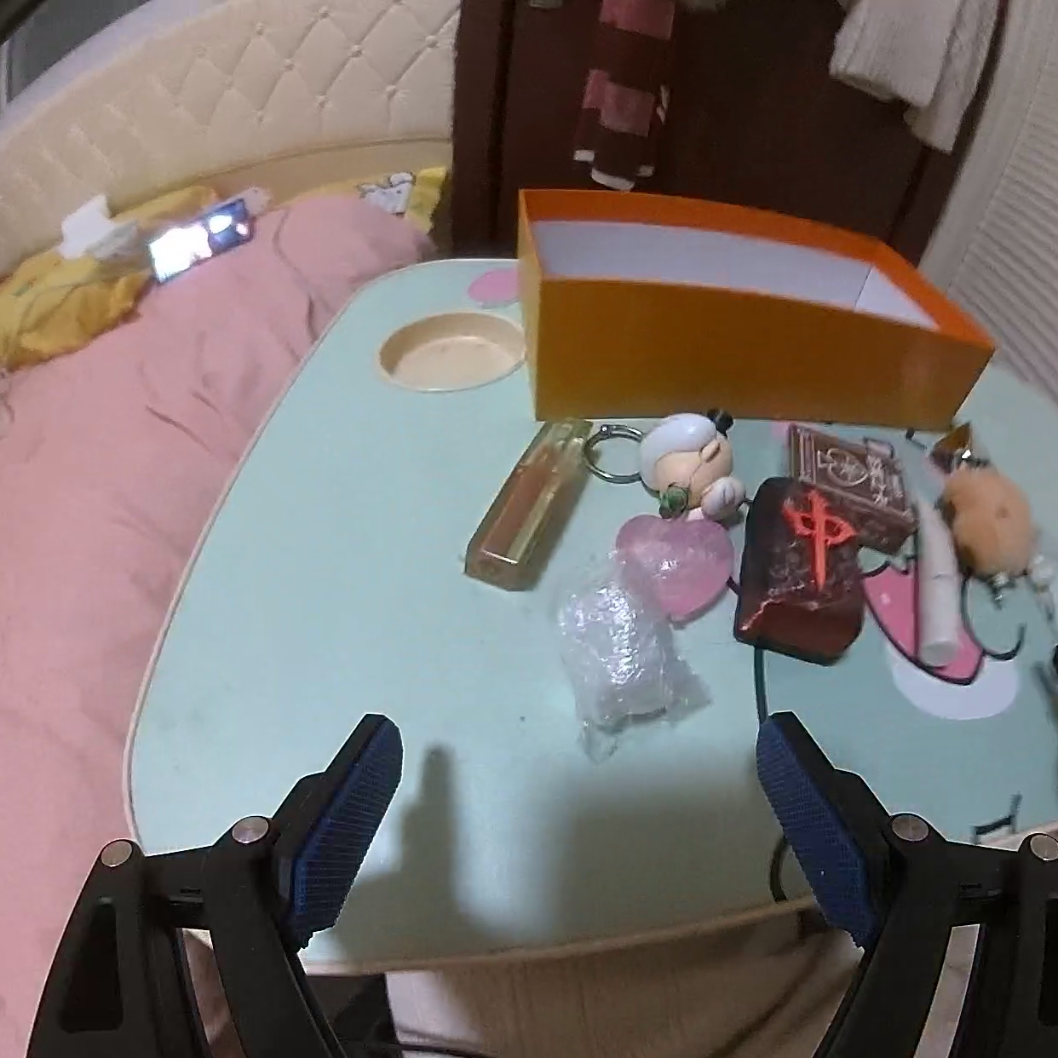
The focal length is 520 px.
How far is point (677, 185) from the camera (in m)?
0.62
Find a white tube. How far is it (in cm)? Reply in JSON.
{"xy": [936, 594], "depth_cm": 16.2}
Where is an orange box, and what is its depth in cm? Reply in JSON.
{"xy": [657, 305], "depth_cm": 16.8}
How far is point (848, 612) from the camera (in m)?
0.14
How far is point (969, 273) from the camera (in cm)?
57.2
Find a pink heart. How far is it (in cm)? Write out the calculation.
Position in the image: (686, 555)
Edges: (652, 515), (716, 598)
Size in the image = sqrt((716 - 652)^2 + (598 - 515)^2) = 105 px
Real size ≈ 3.3 cm
Depth = focal length * real size / size in the image = 520 * 3.3 / 105 = 16.3 cm
